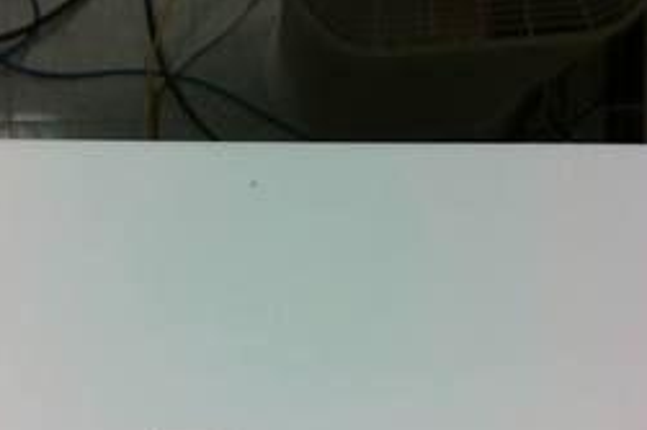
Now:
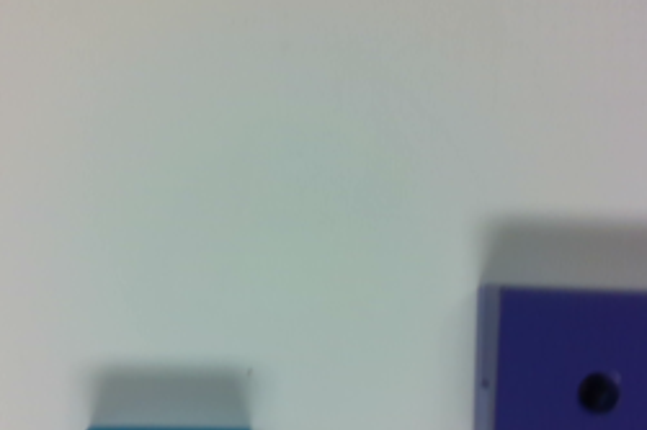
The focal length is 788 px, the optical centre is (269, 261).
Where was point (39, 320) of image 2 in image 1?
out of view
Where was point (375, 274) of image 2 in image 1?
out of view
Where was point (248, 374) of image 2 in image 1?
out of view
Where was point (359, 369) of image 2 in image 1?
out of view
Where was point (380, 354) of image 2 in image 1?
out of view
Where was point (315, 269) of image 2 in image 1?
out of view
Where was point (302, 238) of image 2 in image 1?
out of view
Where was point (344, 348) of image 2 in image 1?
out of view
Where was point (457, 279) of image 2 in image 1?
out of view
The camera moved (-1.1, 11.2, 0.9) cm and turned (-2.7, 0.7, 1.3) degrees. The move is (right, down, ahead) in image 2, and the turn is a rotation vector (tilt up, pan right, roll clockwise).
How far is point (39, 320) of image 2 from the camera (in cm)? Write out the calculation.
Match in image 1: out of view, so can't triangulate
Depth ≈ 29.3 cm
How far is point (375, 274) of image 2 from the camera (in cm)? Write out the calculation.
Match in image 1: out of view, so can't triangulate
Depth ≈ 29.2 cm
